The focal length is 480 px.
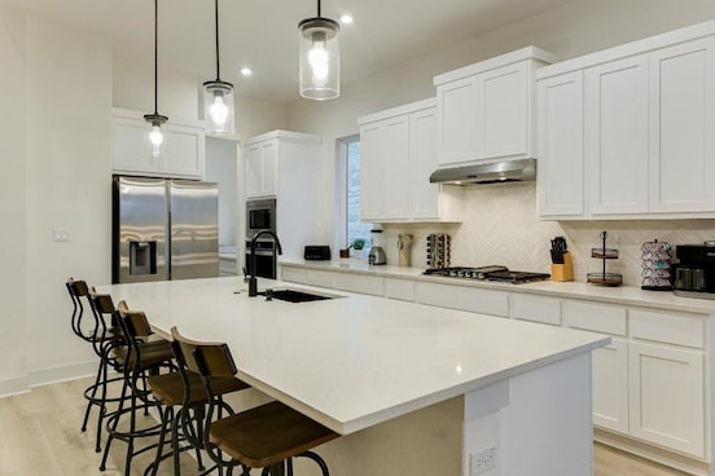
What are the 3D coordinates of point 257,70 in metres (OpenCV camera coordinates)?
(-1.08, -1.81, 5.22)

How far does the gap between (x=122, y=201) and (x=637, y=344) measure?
4188mm

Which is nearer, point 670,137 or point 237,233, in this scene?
point 670,137

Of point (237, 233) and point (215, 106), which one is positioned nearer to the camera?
point (215, 106)

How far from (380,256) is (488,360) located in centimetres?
357

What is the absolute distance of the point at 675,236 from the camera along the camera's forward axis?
296 centimetres

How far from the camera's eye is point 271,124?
6423 millimetres

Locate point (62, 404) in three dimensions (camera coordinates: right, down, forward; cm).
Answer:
(-223, 126, 374)

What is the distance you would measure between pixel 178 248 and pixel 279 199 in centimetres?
134

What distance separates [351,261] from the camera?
17.9 ft

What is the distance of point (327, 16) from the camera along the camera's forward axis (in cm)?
380

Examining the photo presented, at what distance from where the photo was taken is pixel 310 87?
206 cm

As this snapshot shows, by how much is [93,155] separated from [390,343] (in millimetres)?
3878

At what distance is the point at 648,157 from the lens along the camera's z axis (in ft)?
9.23

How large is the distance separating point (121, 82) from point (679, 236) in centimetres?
505

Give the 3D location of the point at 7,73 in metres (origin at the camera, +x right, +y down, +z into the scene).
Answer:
(-2.83, -1.34, 3.95)

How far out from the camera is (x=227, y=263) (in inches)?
267

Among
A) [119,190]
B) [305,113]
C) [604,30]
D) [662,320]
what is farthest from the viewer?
[305,113]

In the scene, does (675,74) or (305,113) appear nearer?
(675,74)

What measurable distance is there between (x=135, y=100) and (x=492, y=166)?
12.1 ft

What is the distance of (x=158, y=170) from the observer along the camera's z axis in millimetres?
4860

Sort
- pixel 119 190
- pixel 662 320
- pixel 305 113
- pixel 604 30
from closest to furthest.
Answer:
pixel 662 320 < pixel 604 30 < pixel 119 190 < pixel 305 113

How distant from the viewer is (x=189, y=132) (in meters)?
5.08
